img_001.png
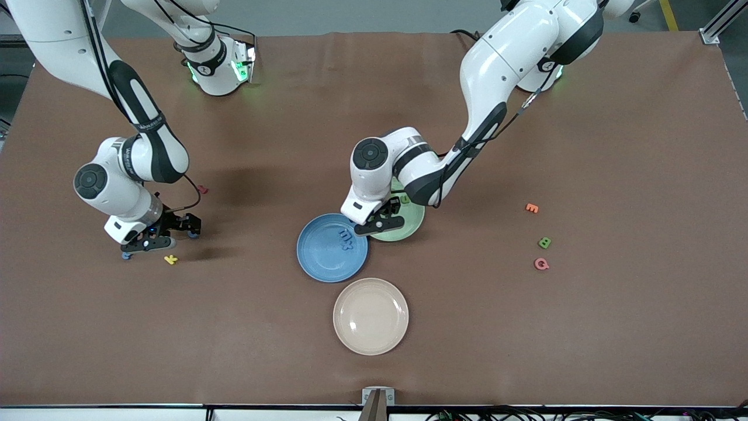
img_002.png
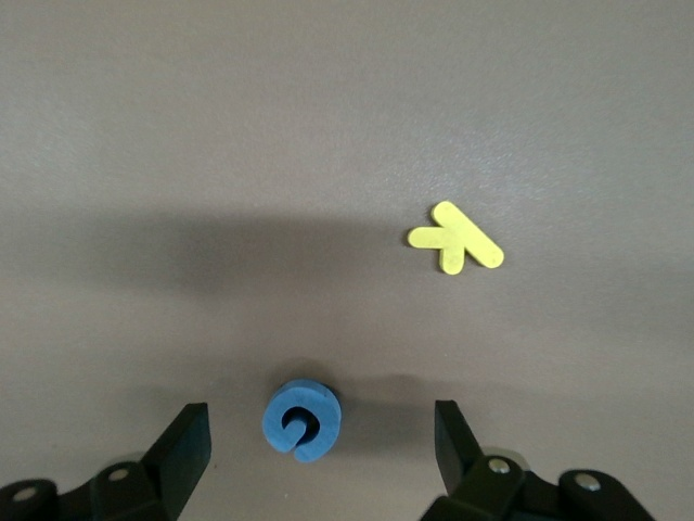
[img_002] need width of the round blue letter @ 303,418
3.2 cm
